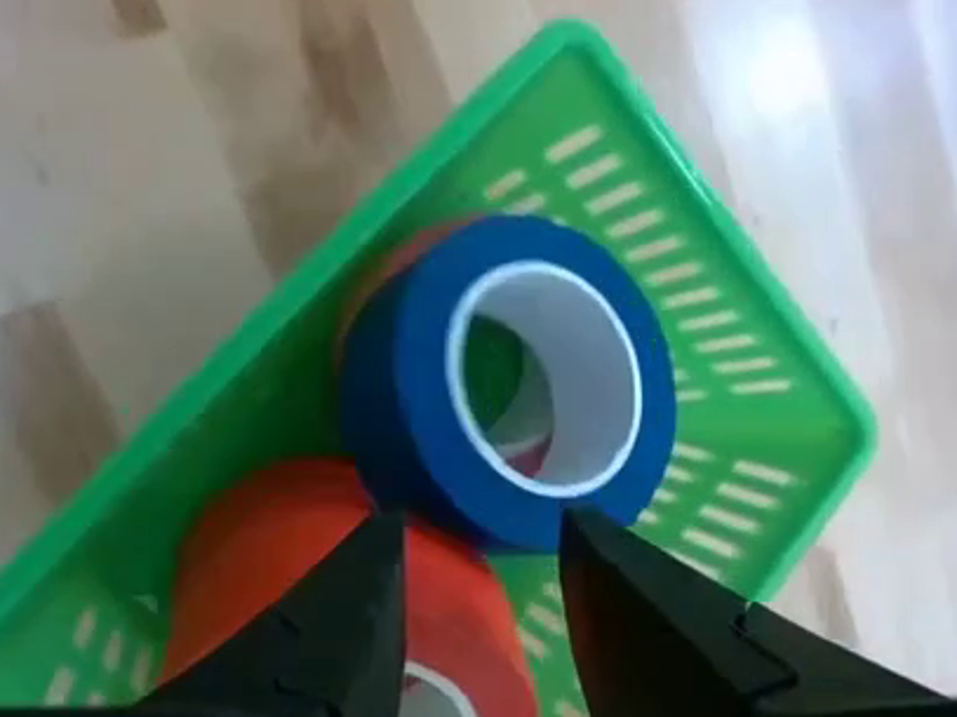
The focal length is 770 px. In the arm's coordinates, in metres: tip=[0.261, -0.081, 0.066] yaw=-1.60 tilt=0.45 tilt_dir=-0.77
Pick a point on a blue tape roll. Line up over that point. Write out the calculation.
Blue tape roll: at (400, 384)
Where the gripper would land: (440, 524)
Gap right in the image ≈ -0.007 m
Gap up in the image ≈ 0.024 m
Image right, in the arm's axes = (cos(yaw), sin(yaw)) = (cos(-1.60), sin(-1.60)) = (-0.029, -1.000)
Image up, in the arm's axes = (-sin(yaw), cos(yaw)) = (1.000, -0.029)
Move = gap right × image right + gap up × image up = -0.007 × (-0.029, -1.000) + 0.024 × (1.000, -0.029) = (0.024, 0.006) m
New position = tip + move = (0.261, -0.081) + (0.024, 0.006) = (0.285, -0.075) m
Distance to move = √(0.024² + 0.006²) = 0.025 m
Already lined up (within 0.02 m)? 0.025 ≥ 0.02, so no
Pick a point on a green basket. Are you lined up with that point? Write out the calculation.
Green basket: at (755, 412)
Where the gripper would land: (440, 524)
Gap right in the image ≈ 0.101 m
Gap up in the image ≈ 0.018 m
Image right, in the arm's axes = (cos(yaw), sin(yaw)) = (cos(-1.60), sin(-1.60)) = (-0.029, -1.000)
Image up, in the arm's axes = (-sin(yaw), cos(yaw)) = (1.000, -0.029)
Move = gap right × image right + gap up × image up = 0.101 × (-0.029, -1.000) + 0.018 × (1.000, -0.029) = (0.015, -0.102) m
New position = tip + move = (0.261, -0.081) + (0.015, -0.102) = (0.276, -0.183) m
Distance to move = √(0.015² + (-0.102)²) = 0.103 m
Lined up (within 0.02 m)? 0.103 ≥ 0.02, so no
